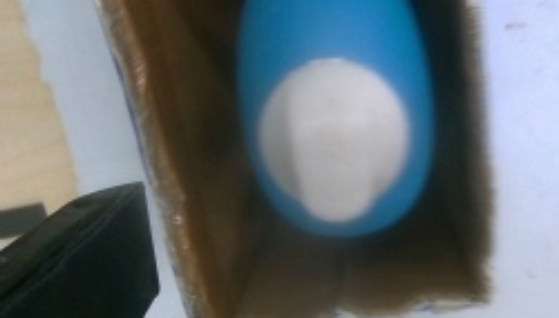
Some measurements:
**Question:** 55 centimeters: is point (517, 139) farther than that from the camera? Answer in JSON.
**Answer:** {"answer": false}

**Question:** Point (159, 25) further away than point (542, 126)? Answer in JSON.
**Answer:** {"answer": false}

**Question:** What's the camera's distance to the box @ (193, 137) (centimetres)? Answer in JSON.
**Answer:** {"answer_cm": 18}

